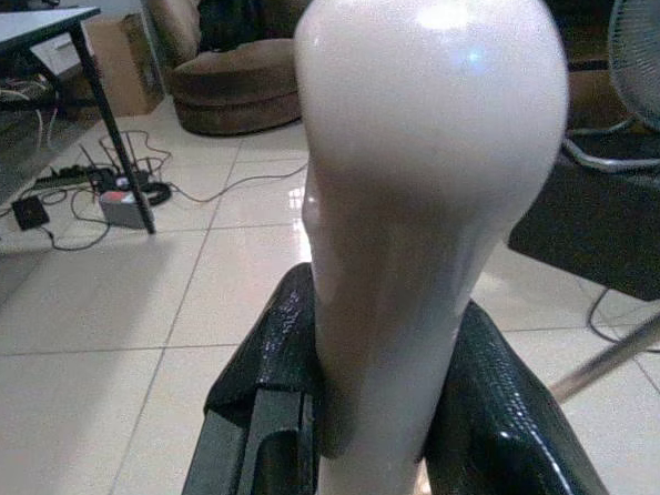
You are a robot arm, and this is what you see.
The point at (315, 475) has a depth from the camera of 62 mm.
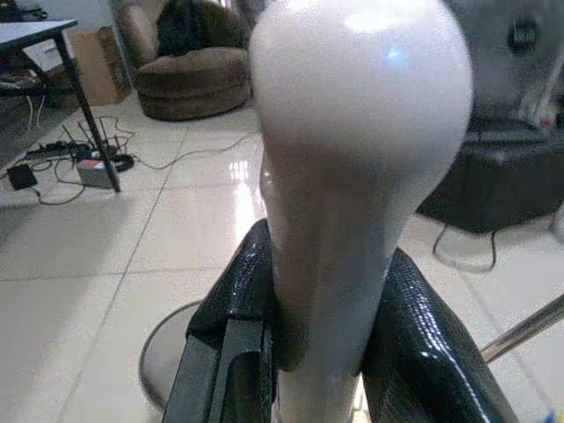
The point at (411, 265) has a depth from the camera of 71 mm.
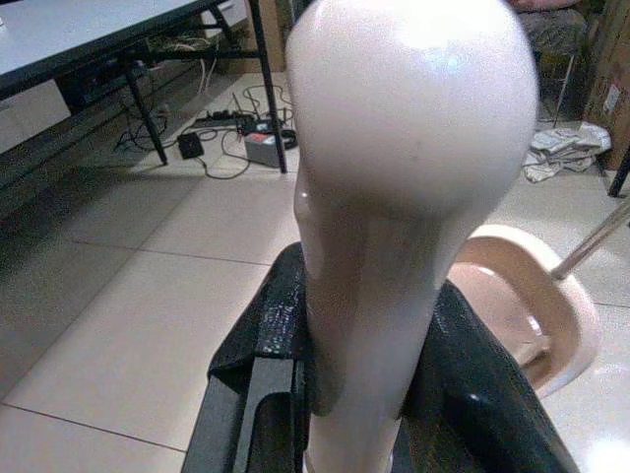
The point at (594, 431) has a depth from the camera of 724 mm.
